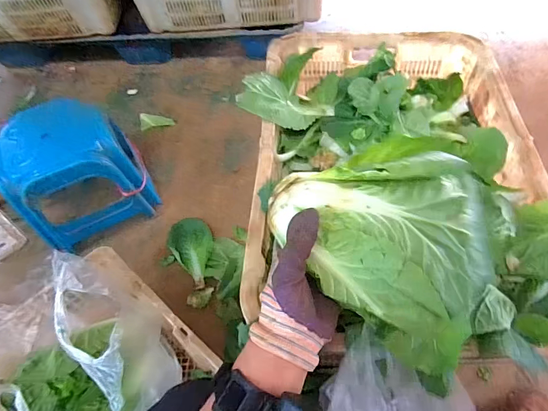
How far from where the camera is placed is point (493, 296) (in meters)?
0.441

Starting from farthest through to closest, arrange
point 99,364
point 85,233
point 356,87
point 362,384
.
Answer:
1. point 85,233
2. point 356,87
3. point 99,364
4. point 362,384

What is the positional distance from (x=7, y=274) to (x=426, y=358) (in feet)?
2.108

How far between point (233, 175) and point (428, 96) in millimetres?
581

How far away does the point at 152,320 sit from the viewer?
654 millimetres

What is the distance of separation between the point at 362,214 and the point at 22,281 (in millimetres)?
589

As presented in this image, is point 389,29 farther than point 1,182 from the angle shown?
Yes

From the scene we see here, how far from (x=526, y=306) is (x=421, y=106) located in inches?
16.37

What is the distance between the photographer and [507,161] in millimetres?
615

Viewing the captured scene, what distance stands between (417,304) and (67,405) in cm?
55.3

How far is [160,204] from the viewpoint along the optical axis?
103.9 cm

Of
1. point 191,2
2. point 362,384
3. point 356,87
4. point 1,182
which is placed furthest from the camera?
point 191,2

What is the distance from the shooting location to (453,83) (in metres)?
0.773

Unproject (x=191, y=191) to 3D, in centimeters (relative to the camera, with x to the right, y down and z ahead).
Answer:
(-22.9, -4.1, 103.9)

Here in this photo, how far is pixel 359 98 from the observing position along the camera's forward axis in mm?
701

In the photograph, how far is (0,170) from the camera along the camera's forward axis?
2.617 ft

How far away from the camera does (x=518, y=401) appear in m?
0.643

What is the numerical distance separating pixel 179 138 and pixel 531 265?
0.992m

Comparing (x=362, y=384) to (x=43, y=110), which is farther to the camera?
(x=43, y=110)

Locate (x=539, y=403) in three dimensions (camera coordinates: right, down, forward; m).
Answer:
(0.493, 0.368, 0.620)

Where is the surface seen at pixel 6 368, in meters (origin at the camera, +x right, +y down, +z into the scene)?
(-0.412, 0.253, 0.596)

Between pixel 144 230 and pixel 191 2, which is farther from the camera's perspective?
pixel 191 2

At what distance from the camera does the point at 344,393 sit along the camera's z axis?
0.345 m
